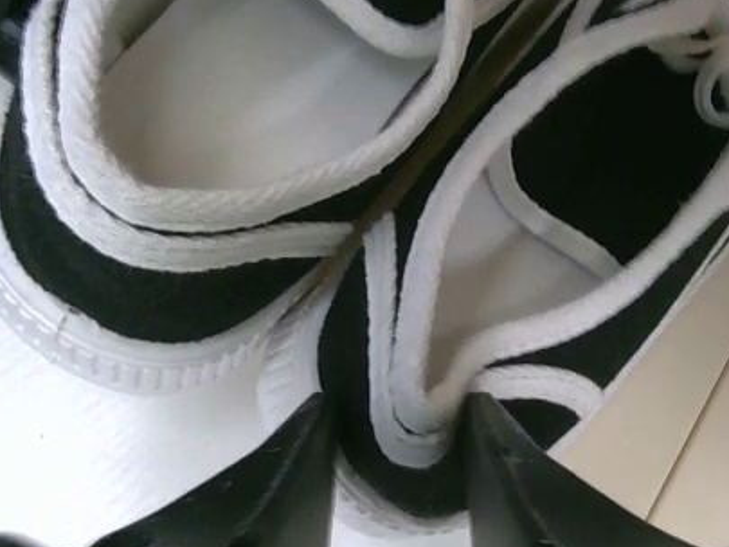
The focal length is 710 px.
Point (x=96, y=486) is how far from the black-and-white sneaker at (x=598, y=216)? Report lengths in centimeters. 16.1 centimeters
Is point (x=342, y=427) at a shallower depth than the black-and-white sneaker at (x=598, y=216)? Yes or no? yes
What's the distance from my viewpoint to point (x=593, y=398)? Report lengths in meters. 0.161 meters
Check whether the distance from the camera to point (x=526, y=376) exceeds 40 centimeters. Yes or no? no
